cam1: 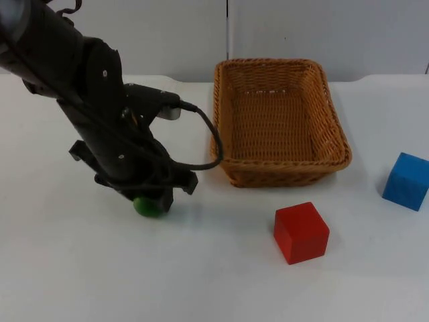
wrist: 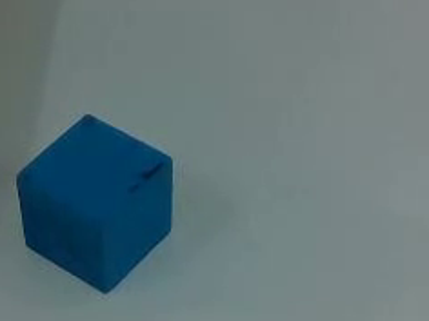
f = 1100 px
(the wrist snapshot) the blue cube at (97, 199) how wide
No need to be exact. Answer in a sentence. Side to side, the width of the blue cube at (97, 199) is about 0.07 m.
